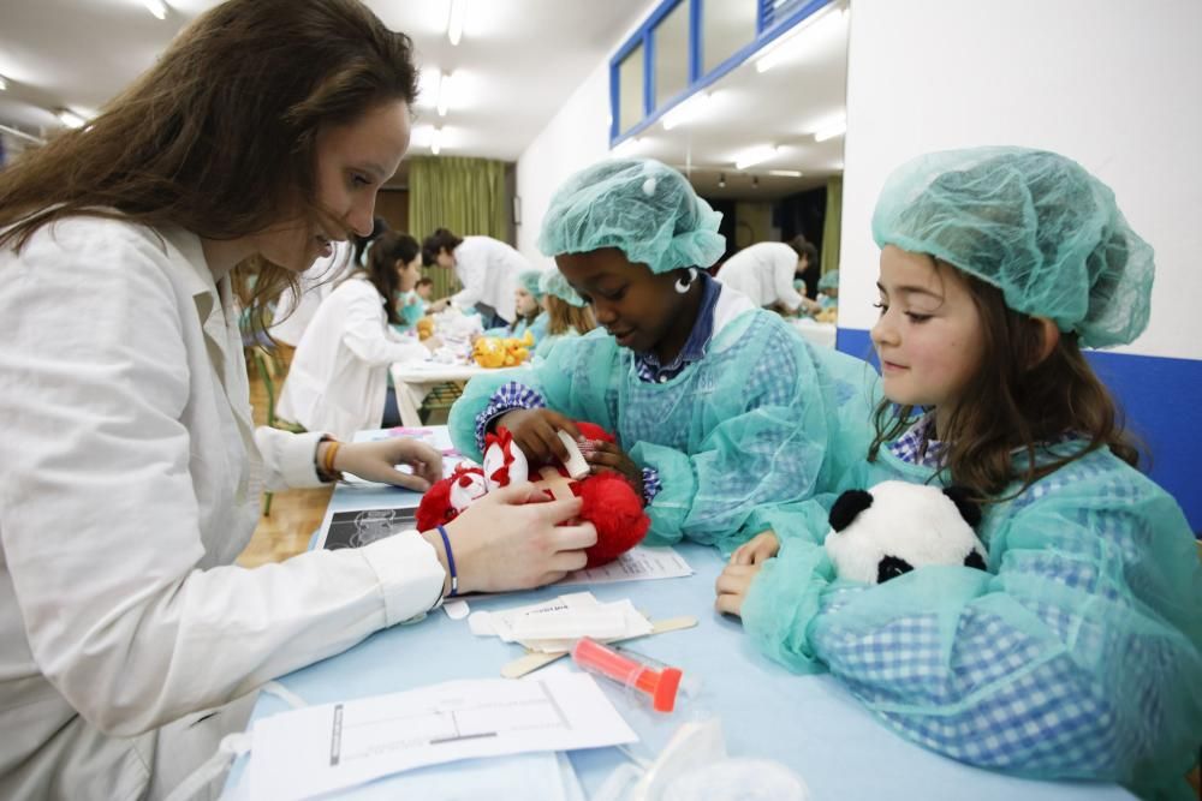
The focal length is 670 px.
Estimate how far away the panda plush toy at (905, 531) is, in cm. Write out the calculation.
Edges: (824, 539), (979, 519)
True size ~ 18.2 cm
Size in pixels = sqrt((979 - 824)**2 + (539 - 519)**2) = 156 px
Distance = focal length * true size / size in pixels = 670 * 18.2 / 156 = 78.2 cm
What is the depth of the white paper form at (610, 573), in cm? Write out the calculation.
Edges: (445, 606), (685, 561)
True size ~ 36.9 cm
Size in pixels = sqrt((685 - 445)**2 + (606 - 561)**2) = 244 px
Distance = focal length * true size / size in pixels = 670 * 36.9 / 244 = 101.3 cm
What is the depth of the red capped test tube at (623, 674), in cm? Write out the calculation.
Edges: (572, 656), (678, 693)
True size ~ 11.8 cm
Size in pixels = sqrt((678 - 572)**2 + (693 - 656)**2) = 112 px
Distance = focal length * true size / size in pixels = 670 * 11.8 / 112 = 70.6 cm
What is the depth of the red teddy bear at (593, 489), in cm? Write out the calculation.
Edges: (424, 493), (643, 539)
True size ~ 35.9 cm
Size in pixels = sqrt((643 - 424)**2 + (539 - 493)**2) = 224 px
Distance = focal length * true size / size in pixels = 670 * 35.9 / 224 = 107.4 cm
